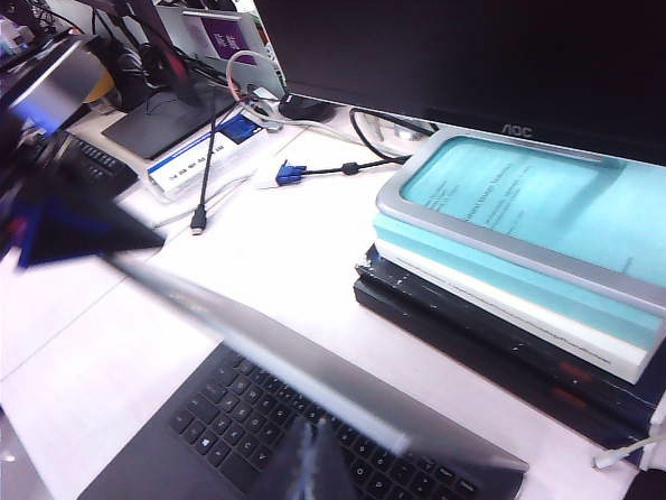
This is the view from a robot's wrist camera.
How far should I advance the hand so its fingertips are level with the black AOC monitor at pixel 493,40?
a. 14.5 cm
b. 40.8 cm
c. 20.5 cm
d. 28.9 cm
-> d.
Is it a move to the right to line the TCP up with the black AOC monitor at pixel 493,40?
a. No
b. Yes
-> b.
